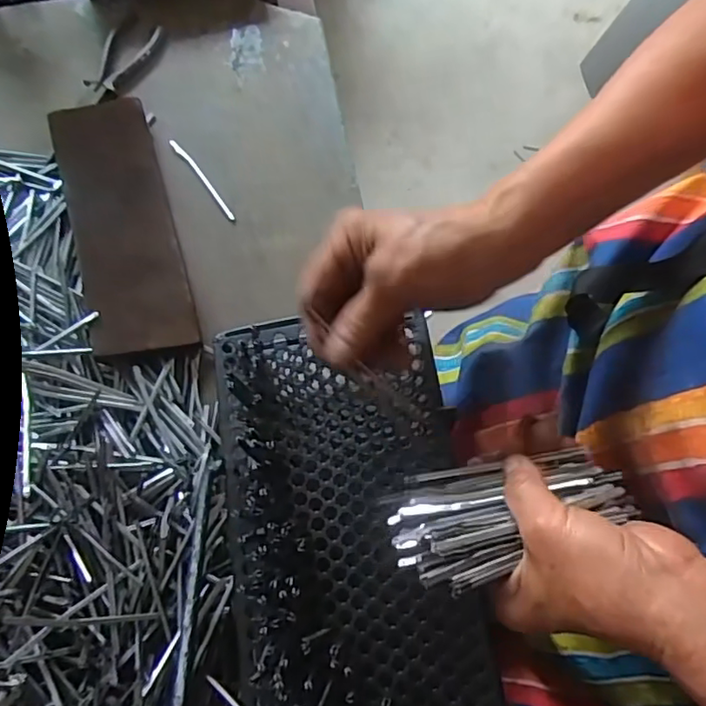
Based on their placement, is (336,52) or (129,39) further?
(336,52)

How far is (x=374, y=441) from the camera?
37.6cm

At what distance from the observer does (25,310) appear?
1.590 feet

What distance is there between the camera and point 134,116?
54.8cm

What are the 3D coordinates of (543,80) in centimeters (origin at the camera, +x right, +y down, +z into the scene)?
(38.4, -54.9, 118.3)

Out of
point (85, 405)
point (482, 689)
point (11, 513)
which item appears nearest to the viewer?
point (482, 689)

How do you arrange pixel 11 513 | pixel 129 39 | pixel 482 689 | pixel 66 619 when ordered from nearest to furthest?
pixel 482 689 < pixel 66 619 < pixel 11 513 < pixel 129 39

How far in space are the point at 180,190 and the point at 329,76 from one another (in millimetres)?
182

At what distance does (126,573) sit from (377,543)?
172 mm

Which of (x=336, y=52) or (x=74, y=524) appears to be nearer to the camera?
(x=74, y=524)

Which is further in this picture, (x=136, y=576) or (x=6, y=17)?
(x=6, y=17)

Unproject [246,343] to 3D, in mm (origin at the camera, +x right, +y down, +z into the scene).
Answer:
(-73, -7, 400)

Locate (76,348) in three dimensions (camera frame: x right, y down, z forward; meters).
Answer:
(-0.224, -0.004, 0.477)

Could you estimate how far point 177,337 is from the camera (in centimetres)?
47.7

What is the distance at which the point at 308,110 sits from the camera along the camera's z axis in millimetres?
555

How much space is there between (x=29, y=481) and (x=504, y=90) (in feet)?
3.68

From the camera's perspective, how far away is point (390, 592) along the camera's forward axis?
348mm

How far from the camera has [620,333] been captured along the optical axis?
0.37 metres

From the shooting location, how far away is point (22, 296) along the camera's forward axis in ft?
1.62

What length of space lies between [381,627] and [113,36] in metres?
0.59

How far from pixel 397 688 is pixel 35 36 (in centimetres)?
67.4

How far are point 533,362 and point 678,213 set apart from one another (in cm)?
14.5

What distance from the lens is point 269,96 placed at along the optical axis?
565 millimetres
